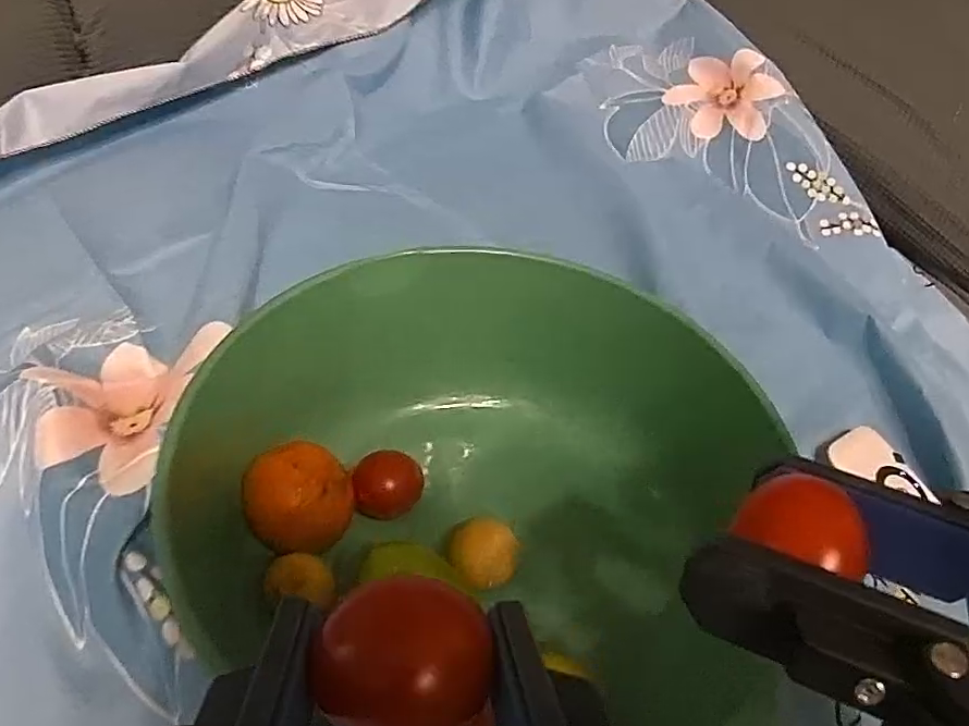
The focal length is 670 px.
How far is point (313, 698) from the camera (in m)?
0.10
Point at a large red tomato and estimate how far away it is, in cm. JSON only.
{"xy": [403, 678], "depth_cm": 9.7}
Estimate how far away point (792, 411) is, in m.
0.33
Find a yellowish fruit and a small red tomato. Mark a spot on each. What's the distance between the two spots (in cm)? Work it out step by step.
Yellowish fruit: at (481, 550), depth: about 23.5 cm
Small red tomato: at (389, 484), depth: about 25.4 cm
Offset in the image plane: about 4.0 cm
Depth offset = 25.4 - 23.5 = 1.9 cm
Straight-line distance = sqrt(offset in the image plane^2 + depth offset^2) = sqrt(4.0^2 + 1.9^2) = 4.4 cm
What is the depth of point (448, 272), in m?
0.26
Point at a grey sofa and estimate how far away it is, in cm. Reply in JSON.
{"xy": [898, 14], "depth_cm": 44.3}
